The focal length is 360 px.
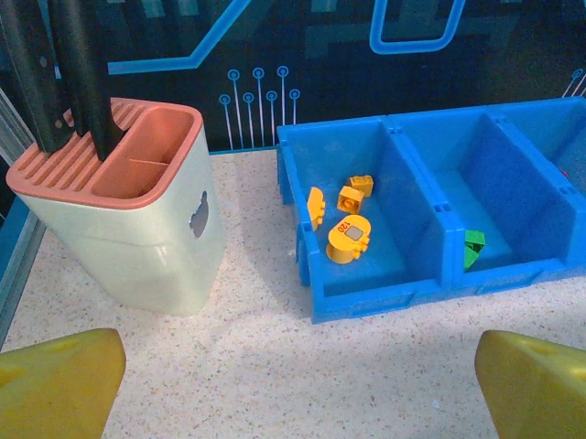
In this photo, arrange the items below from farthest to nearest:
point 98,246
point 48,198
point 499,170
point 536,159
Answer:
1. point 499,170
2. point 536,159
3. point 98,246
4. point 48,198

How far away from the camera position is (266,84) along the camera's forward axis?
1.799 ft

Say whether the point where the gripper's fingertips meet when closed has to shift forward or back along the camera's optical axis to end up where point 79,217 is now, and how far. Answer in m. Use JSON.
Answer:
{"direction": "forward", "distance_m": 0.183}

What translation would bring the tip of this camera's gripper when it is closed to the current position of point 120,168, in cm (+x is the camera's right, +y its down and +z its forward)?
(-14.7, -7.7, 20.7)

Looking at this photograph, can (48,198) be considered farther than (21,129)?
No

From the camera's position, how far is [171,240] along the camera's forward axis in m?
0.308

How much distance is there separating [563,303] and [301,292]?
32.1cm

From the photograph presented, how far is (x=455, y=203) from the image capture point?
53.0cm

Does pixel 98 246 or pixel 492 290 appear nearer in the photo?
pixel 98 246

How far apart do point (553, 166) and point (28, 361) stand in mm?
513

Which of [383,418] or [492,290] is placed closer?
[383,418]

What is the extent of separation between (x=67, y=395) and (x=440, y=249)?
1.179ft

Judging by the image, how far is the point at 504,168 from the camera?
0.475 meters

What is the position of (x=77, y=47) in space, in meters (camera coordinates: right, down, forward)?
(-0.154, -0.123, 0.252)

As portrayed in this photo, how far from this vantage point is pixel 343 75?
1.823 feet

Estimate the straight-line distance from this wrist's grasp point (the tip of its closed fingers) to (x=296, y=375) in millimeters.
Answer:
312

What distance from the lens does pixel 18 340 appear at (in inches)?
15.58

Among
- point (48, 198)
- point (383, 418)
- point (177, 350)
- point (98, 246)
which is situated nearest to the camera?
point (48, 198)

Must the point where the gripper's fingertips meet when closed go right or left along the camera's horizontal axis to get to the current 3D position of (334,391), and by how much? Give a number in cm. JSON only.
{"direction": "right", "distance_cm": 4.2}

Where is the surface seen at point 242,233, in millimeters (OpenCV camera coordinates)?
(-70, 20, 496)

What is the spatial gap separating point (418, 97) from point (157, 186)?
49.8cm

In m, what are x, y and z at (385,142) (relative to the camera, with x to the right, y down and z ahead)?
(0.124, -0.102, 0.473)

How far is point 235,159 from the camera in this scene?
596mm

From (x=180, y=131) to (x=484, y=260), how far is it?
0.406 m

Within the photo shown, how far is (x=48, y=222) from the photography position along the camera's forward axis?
0.294m

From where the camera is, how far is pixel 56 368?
0.229ft

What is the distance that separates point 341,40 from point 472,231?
324 mm
